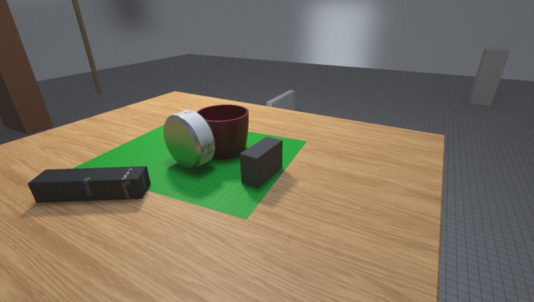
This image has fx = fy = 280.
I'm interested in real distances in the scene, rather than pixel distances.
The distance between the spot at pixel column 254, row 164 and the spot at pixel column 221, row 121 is 10 cm.
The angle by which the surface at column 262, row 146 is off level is 0 degrees.
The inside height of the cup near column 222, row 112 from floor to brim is 7 cm.
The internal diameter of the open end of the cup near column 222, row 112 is 8 cm.
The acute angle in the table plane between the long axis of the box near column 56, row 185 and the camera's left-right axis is 3 degrees.
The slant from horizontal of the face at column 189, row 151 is 90 degrees.
